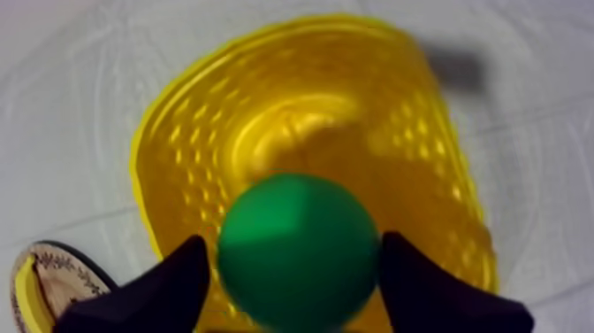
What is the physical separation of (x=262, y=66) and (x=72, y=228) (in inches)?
11.68

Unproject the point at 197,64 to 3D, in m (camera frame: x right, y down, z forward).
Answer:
(-0.062, -0.059, 0.182)

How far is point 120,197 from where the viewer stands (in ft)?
1.014

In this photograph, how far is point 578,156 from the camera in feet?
0.776

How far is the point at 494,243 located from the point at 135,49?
38.3cm

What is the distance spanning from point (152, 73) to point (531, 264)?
1.290 feet

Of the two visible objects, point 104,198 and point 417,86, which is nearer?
point 417,86

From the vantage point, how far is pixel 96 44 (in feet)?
1.026

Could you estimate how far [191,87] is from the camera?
192 millimetres

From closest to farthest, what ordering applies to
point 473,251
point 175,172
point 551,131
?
point 473,251 < point 175,172 < point 551,131

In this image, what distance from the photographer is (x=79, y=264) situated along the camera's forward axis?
30.7 centimetres

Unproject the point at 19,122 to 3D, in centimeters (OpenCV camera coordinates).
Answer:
(-38.6, -6.1, 33.8)

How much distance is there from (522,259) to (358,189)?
0.527ft

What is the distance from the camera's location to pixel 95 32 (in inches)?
12.33

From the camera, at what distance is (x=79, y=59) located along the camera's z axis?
1.040 feet

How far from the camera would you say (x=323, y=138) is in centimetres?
27.3

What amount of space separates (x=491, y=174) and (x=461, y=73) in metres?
0.086

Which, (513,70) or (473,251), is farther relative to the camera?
(513,70)

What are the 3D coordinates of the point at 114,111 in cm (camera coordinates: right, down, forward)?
(-19.7, -5.8, 30.8)

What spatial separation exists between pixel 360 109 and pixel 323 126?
0.108 feet

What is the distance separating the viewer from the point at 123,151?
307 millimetres

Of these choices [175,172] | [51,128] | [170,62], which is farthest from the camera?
[51,128]

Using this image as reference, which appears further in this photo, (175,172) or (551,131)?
(551,131)
